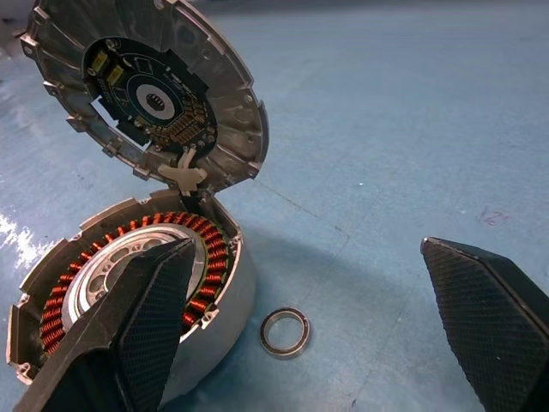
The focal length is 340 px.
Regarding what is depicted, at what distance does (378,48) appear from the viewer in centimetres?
33.2

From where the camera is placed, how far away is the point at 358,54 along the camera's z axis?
0.332 meters

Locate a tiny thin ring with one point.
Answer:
[285, 332]

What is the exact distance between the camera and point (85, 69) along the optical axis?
123 mm

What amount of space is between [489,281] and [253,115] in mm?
83

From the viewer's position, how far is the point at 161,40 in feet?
0.333

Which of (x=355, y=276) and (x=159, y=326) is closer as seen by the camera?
(x=159, y=326)

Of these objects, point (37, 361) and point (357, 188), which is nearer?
point (37, 361)

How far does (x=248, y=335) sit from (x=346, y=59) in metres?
0.284

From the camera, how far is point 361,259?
6.17 inches

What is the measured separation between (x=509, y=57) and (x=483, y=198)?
173 millimetres

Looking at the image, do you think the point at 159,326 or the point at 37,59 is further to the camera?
the point at 37,59

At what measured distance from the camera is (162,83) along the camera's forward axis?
12.1 cm

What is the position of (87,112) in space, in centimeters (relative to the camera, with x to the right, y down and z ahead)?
(-7.9, -4.1, 14.3)

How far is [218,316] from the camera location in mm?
118

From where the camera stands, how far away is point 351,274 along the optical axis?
0.152 m

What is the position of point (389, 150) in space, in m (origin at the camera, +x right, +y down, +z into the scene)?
(0.073, -0.036, 0.211)
